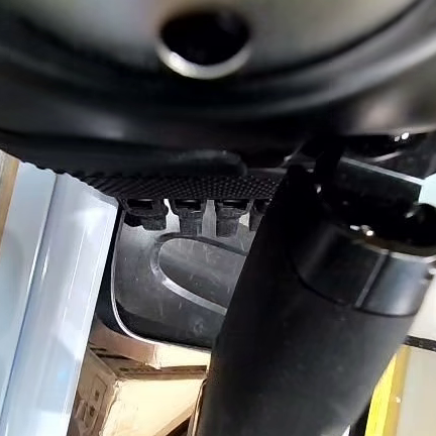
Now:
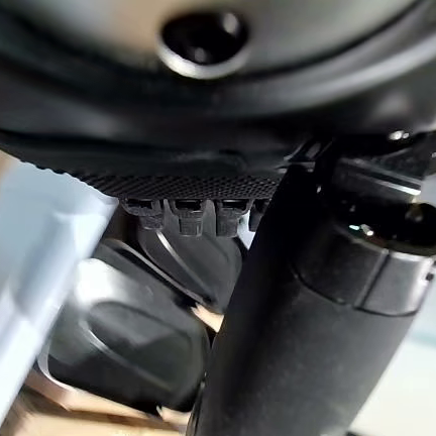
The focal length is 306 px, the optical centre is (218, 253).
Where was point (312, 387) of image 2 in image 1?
on the gripper
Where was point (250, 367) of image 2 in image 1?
on the gripper
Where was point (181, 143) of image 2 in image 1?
on the gripper
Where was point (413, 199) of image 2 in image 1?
on the gripper
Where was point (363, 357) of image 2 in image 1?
on the gripper
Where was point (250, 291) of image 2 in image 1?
on the gripper
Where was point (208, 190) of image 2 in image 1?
on the gripper
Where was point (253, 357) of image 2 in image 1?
on the gripper
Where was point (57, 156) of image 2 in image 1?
on the gripper
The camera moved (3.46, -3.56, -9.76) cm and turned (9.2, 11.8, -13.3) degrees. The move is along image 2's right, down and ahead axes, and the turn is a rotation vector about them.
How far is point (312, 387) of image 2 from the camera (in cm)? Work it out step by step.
Same point in image 1: it moves with the camera, so can't triangulate
Depth by eye ≈ 6.6 cm
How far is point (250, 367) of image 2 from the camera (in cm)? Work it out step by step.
Same point in image 1: it moves with the camera, so can't triangulate
Depth by eye ≈ 6.8 cm
